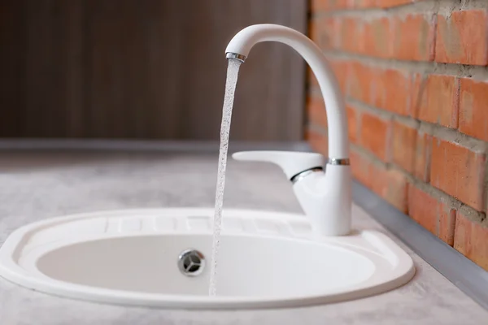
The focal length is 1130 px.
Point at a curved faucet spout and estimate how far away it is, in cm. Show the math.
Pixel: (316, 67)
Opposite edges: (258, 25), (347, 162)
Apparent size = sqrt((347 - 258)**2 + (162 - 25)**2) = 163 px
Physical size ~ 20.5 cm
Distance from the camera = focal length * physical size / apparent size = 1130 * 20.5 / 163 = 142.1 cm
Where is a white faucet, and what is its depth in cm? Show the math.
Pixel: (308, 166)
Opposite edges: (274, 24), (339, 234)
Apparent size = sqrt((339 - 274)**2 + (234 - 24)**2) = 220 px
Physical size ~ 27.8 cm
Distance from the camera = focal length * physical size / apparent size = 1130 * 27.8 / 220 = 142.8 cm
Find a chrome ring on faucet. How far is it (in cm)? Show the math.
Pixel: (305, 174)
Opposite edges: (290, 180), (321, 167)
Apparent size = sqrt((321 - 290)**2 + (180 - 167)**2) = 34 px
Physical size ~ 4.4 cm
Distance from the camera = focal length * physical size / apparent size = 1130 * 4.4 / 34 = 146.2 cm
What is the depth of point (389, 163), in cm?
162.8
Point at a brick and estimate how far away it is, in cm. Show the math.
Pixel: (458, 171)
Opposite edges: (433, 137), (482, 208)
Apparent size = sqrt((482 - 433)**2 + (208 - 137)**2) = 86 px
Physical size ~ 10.1 cm
Distance from the camera = focal length * physical size / apparent size = 1130 * 10.1 / 86 = 132.7 cm
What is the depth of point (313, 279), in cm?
143.7
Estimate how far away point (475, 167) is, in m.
1.270
